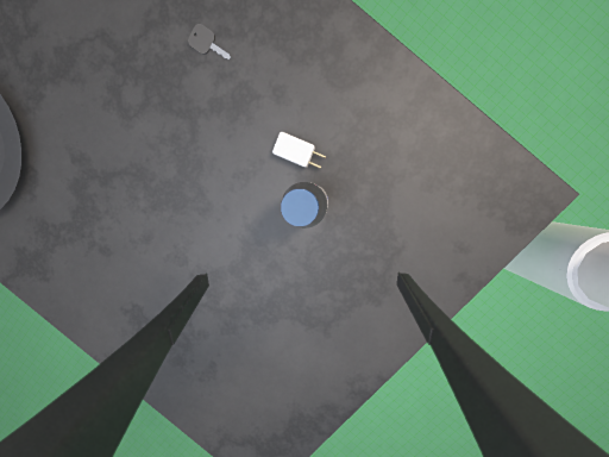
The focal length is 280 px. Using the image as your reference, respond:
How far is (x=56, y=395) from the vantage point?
1.391m

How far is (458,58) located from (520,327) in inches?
42.23

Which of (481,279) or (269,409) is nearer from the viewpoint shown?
(481,279)

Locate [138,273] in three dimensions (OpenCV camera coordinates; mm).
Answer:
(-227, 61, 379)

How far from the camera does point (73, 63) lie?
348mm

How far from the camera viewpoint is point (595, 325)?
1.089 meters

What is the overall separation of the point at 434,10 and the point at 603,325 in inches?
53.80

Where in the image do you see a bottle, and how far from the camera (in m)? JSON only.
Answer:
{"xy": [305, 205], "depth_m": 0.222}

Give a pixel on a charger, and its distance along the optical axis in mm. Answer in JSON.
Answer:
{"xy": [295, 150], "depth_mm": 318}

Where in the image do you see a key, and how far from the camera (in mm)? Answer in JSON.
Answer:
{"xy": [205, 41], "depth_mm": 326}

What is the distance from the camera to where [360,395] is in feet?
1.217

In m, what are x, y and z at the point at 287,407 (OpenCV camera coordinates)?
(-0.024, 0.249, 0.384)

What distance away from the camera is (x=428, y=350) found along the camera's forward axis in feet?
3.835

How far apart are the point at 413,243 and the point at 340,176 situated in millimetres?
120

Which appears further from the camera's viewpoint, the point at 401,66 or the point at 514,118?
the point at 514,118

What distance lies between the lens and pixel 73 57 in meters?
0.347

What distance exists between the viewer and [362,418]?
124.2 centimetres

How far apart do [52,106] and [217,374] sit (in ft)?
1.367

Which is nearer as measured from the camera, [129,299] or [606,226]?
[129,299]

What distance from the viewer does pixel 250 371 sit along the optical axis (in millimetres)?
382
